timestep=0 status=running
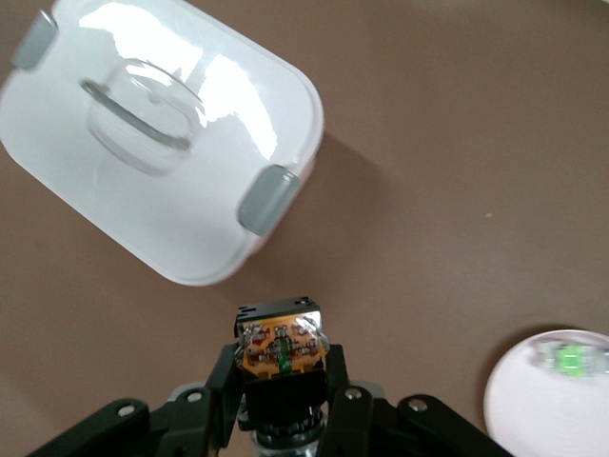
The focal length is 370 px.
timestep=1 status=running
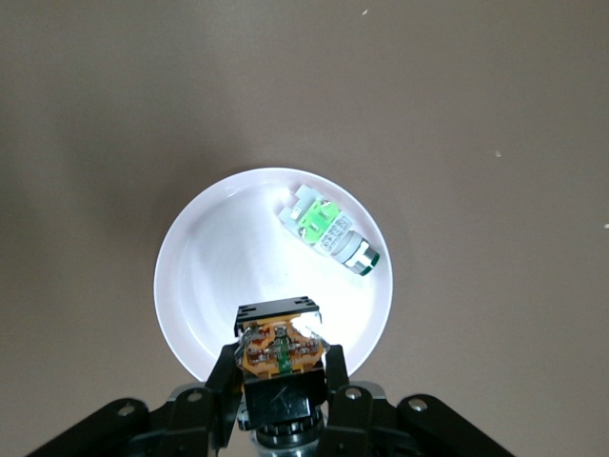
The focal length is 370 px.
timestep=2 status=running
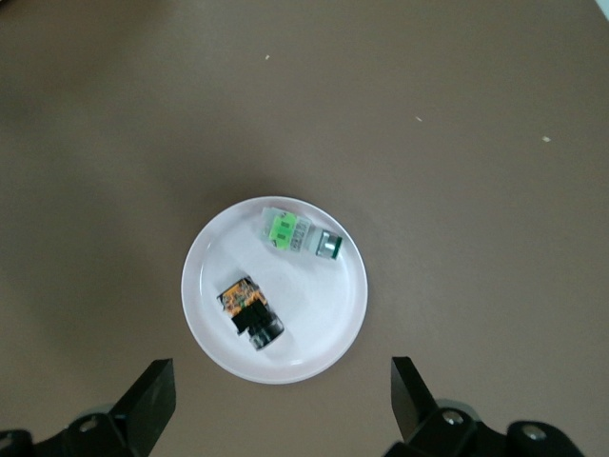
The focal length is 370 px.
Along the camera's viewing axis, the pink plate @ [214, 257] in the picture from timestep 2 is 14.9 in out.
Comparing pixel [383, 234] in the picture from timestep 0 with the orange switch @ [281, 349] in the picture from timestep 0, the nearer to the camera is the orange switch @ [281, 349] in the picture from timestep 0.
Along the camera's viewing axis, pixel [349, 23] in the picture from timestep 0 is 19.6 in out.
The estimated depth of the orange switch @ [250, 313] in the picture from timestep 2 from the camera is 13.9 in.
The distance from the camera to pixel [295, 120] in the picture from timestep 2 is 14.8 in.
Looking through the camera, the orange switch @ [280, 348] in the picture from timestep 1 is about 5.5 in away.
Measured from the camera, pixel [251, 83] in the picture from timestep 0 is 13.7 in away.
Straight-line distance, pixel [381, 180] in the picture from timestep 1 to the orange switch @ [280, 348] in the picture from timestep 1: 8.1 in.
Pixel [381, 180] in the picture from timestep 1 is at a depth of 12.3 in.
